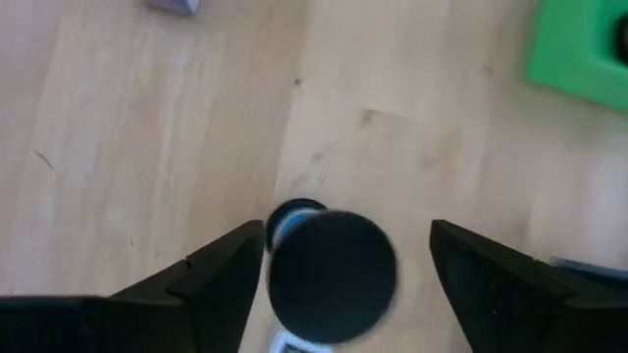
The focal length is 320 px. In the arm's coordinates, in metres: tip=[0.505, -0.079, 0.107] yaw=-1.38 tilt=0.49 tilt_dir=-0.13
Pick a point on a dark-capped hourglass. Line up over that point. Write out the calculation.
Dark-capped hourglass: at (331, 277)
Where the gripper would land: (346, 231)
Gap right in the picture ≈ -0.006 m
Gap up in the picture ≈ -0.015 m
Picture right, in the arm's axes = (cos(yaw), sin(yaw)) = (cos(-1.38), sin(-1.38)) = (0.190, -0.982)
Picture up, in the arm's axes = (-sin(yaw), cos(yaw)) = (0.982, 0.190)
Move = gap right × picture right + gap up × picture up = -0.006 × (0.190, -0.982) + (-0.015) × (0.982, 0.190) = (-0.016, 0.003) m
Target = tip + move = (0.505, -0.079) + (-0.016, 0.003) = (0.489, -0.076) m
Length of the move = √((-0.016)² + 0.003²) = 0.016 m
Lined up already (within 0.02 m)? 0.016 < 0.02, so yes
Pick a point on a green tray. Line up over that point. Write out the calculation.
Green tray: at (579, 49)
Where the gripper would land: (346, 231)
Gap right in the picture ≈ 0.160 m
Gap up in the picture ≈ 0.105 m
Picture right, in the arm's axes = (cos(yaw), sin(yaw)) = (cos(-1.38), sin(-1.38)) = (0.190, -0.982)
Picture up, in the arm's axes = (-sin(yaw), cos(yaw)) = (0.982, 0.190)
Move = gap right × picture right + gap up × picture up = 0.160 × (0.190, -0.982) + 0.105 × (0.982, 0.190) = (0.134, -0.137) m
Target = tip + move = (0.505, -0.079) + (0.134, -0.137) = (0.639, -0.216) m
Length of the move = √(0.134² + (-0.137)²) = 0.192 m
Lined up already (within 0.02 m)? 0.192 ≥ 0.02, so no
